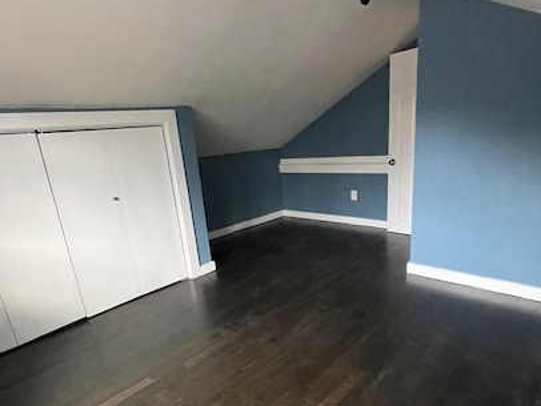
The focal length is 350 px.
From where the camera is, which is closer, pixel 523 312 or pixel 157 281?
pixel 523 312

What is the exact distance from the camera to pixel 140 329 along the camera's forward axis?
245 centimetres

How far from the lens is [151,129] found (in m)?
2.98

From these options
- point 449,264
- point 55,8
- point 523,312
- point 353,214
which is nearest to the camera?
point 55,8

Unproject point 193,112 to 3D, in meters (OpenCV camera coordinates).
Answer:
(-0.70, -0.80, 3.31)

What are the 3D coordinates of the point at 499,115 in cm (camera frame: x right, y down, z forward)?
(153, -57, 248)

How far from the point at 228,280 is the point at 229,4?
212 centimetres

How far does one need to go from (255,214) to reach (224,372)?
10.6 feet

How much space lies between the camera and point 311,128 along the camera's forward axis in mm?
4893

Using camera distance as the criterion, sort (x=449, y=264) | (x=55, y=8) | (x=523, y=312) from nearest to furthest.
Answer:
1. (x=55, y=8)
2. (x=523, y=312)
3. (x=449, y=264)

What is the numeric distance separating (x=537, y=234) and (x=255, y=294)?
80.7 inches

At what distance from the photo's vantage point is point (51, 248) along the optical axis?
8.04ft

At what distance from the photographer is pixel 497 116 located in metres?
2.48

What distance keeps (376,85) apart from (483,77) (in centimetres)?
182

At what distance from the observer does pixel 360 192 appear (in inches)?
179

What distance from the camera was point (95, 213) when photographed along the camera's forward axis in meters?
2.68

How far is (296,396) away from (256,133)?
10.7 ft

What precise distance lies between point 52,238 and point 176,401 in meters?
1.50

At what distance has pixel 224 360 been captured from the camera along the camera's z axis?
2.01 metres

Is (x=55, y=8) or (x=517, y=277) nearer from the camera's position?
(x=55, y=8)

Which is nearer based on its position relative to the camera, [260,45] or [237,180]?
[260,45]

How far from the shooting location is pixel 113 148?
277 cm

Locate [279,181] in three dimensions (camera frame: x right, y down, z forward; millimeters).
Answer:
(120, -285, 5334)
